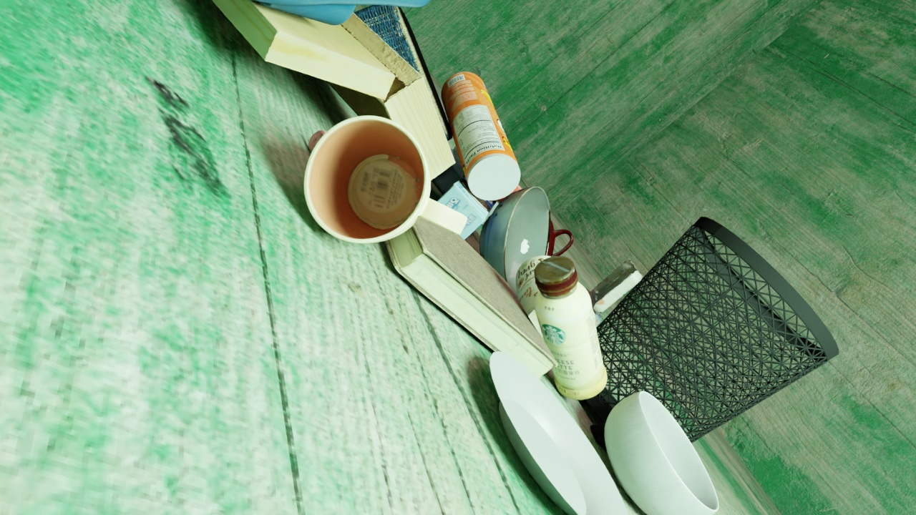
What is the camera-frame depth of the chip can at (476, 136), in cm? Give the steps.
Opposite edges: (457, 73), (500, 200)
Physical span parallel to the image plane ≈ 16.9 cm
Span in pixels = √((500 - 457)² + (200 - 73)²) = 134 px
Focal length ≈ 660 px
Depth = focal length · physical span / span in pixels = 660 · 16.9 / 134 = 83.2 cm
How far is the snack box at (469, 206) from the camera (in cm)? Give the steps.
Opposite edges: (444, 193), (480, 227)
Physical span parallel to the image plane ≈ 6.3 cm
Span in pixels = √((480 - 444)² + (227 - 193)²) = 50 px
Depth = focal length · physical span / span in pixels = 660 · 6.3 / 50 = 83.2 cm
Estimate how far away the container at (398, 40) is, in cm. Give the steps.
Opposite edges: (358, 10), (452, 138)
Physical span parallel to the image plane ≈ 20.9 cm
Span in pixels = √((452 - 358)² + (138 - 10)²) = 159 px
Depth = focal length · physical span / span in pixels = 660 · 20.9 / 159 = 86.8 cm
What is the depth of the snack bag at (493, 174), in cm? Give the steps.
Opposite edges: (466, 177), (520, 177)
Physical span parallel to the image plane ≈ 7.5 cm
Span in pixels = 520 - 466 = 54 px
Depth = focal length · physical span / span in pixels = 660 · 7.5 / 54 = 91.7 cm
